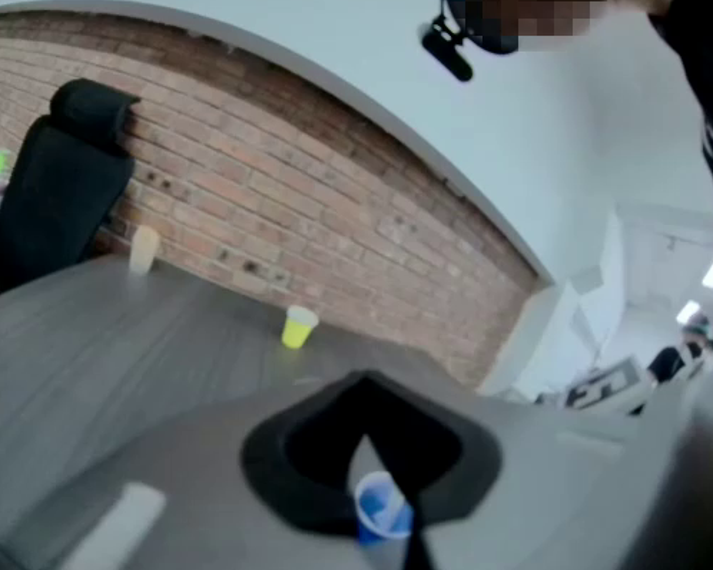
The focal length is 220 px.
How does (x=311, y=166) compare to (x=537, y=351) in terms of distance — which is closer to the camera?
(x=311, y=166)

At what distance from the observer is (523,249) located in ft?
2.888

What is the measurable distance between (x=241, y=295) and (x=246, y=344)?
0.744 feet

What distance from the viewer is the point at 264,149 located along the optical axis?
513mm

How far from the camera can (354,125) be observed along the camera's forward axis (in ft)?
1.845

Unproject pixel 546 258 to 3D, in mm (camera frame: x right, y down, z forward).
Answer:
(965, -117, 885)

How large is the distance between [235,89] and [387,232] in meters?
0.647

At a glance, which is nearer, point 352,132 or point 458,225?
point 352,132

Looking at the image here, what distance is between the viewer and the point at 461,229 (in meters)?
0.809

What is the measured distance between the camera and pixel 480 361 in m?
1.139

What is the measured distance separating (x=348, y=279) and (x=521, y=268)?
39.44 inches

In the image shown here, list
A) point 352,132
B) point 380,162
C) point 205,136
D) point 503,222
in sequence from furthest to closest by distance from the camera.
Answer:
point 503,222, point 380,162, point 352,132, point 205,136

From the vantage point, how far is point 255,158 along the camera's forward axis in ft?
1.682

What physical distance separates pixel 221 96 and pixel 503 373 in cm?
182.0

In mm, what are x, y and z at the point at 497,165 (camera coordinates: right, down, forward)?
(506, -420, 621)

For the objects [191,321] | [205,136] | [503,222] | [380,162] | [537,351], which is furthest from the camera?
[537,351]

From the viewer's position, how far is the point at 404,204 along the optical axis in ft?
2.281

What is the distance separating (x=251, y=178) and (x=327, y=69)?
350 millimetres

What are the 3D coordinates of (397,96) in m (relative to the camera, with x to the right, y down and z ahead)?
(0.108, -0.501, 0.452)

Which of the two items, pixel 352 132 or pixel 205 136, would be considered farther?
pixel 352 132

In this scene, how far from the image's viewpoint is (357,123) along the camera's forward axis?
563 millimetres

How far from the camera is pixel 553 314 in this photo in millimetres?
1002

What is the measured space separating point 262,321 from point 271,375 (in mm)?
197
